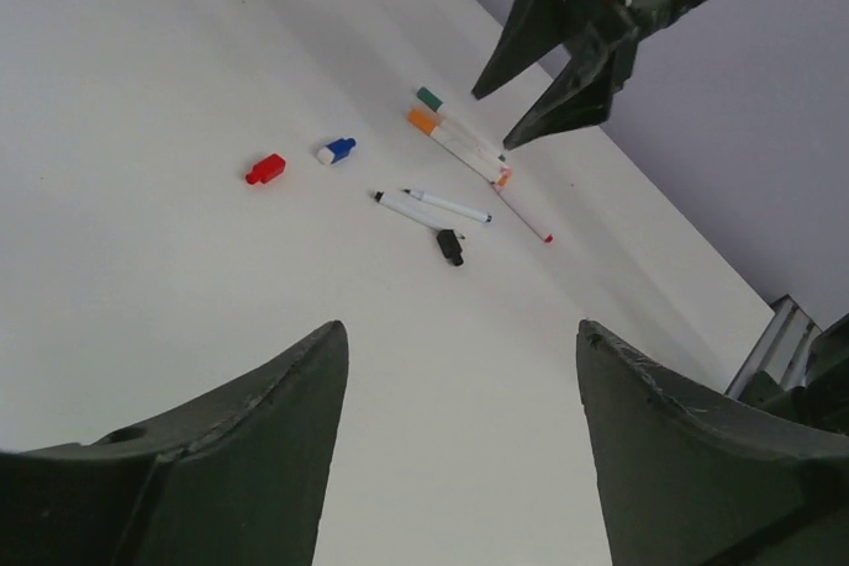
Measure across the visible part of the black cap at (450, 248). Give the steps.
Real size ≈ 3.5 cm
Opposite edges: (442, 229), (458, 265)
Size in the image = √((458 − 442)² + (265 − 229)²) = 39 px
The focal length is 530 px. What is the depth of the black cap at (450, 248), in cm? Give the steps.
Depth = focal length × real size / size in the image = 530 × 3.5 / 39 = 47.6 cm
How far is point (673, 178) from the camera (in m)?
0.79
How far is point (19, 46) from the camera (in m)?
0.38
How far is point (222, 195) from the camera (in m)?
0.38
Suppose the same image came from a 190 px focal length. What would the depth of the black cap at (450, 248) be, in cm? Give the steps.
Depth = focal length × real size / size in the image = 190 × 3.5 / 39 = 17.1 cm
